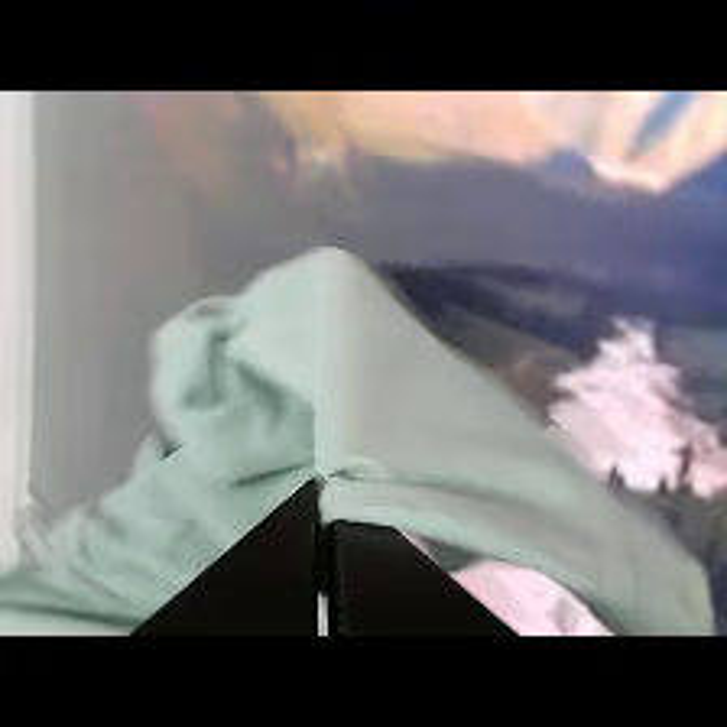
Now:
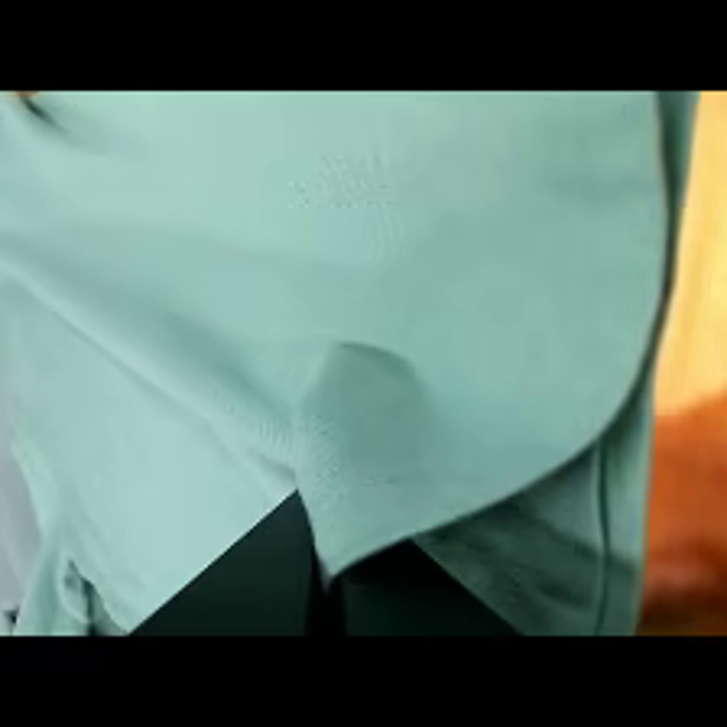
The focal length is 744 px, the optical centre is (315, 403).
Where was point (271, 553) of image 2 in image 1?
on the gripper
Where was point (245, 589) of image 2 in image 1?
on the gripper
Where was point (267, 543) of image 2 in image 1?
on the gripper
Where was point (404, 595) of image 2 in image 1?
on the gripper
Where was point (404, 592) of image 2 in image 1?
on the gripper
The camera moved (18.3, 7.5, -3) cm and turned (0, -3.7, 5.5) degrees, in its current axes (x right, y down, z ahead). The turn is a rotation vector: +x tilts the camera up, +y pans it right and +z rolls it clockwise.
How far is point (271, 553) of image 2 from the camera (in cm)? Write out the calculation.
Same point in image 1: it moves with the camera, so can't triangulate
Depth by eye: about 15.1 cm
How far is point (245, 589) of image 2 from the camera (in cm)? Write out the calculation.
Same point in image 1: it moves with the camera, so can't triangulate
Depth by eye: about 13.5 cm
